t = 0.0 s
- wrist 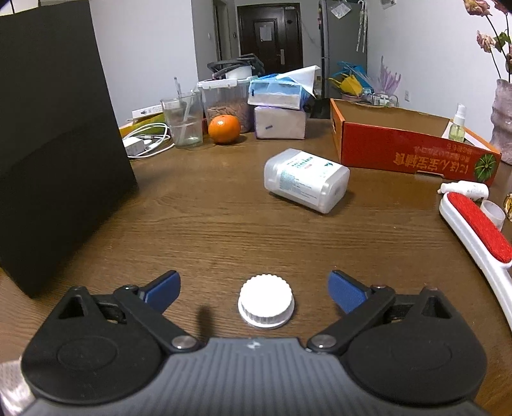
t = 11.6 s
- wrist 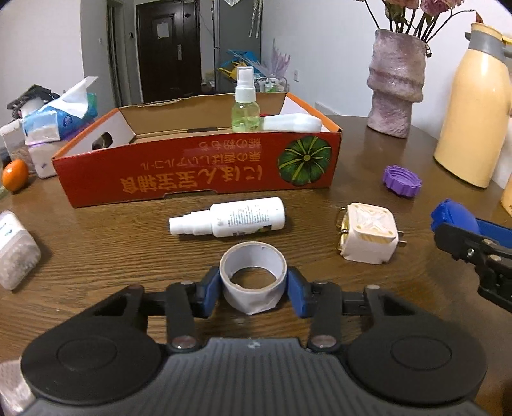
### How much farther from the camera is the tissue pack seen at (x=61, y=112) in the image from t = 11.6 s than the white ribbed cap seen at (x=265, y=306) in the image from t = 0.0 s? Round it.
11 cm

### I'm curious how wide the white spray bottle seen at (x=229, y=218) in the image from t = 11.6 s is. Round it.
3 cm

